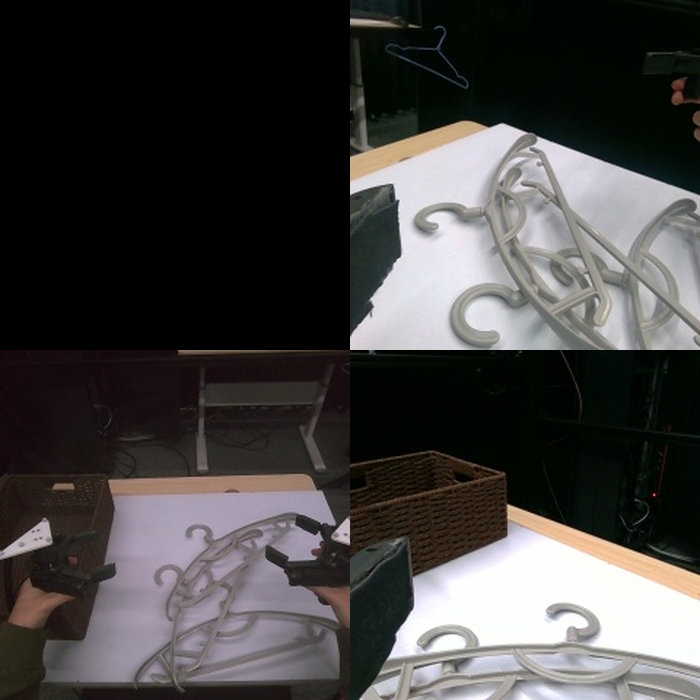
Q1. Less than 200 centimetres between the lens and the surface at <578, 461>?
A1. Yep.

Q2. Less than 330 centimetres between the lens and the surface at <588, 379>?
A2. Yep.

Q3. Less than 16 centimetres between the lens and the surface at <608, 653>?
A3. Nope.

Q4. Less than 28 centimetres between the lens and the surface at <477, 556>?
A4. Nope.

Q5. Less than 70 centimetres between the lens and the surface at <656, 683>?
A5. Yep.

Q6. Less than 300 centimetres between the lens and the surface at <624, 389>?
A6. Yep.

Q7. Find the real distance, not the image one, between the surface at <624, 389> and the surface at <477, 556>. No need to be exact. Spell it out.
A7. One hundred eight centimetres.

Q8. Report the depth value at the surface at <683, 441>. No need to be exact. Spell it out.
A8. One hundred three centimetres.

